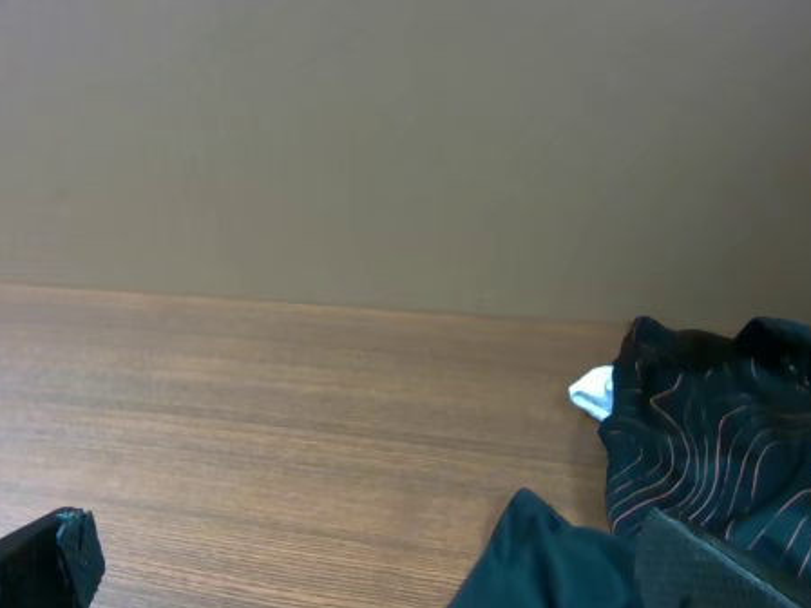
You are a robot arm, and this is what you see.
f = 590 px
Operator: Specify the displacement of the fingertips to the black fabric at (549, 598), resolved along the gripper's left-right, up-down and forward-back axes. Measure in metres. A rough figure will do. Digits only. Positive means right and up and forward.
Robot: [0.09, -0.18, 0.15]
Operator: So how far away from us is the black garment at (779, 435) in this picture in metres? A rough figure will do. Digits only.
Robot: 0.35
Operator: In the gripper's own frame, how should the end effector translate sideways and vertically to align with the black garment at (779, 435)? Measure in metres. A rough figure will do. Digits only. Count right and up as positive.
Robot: [0.25, -0.14]
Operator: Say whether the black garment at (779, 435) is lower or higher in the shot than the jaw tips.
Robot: higher
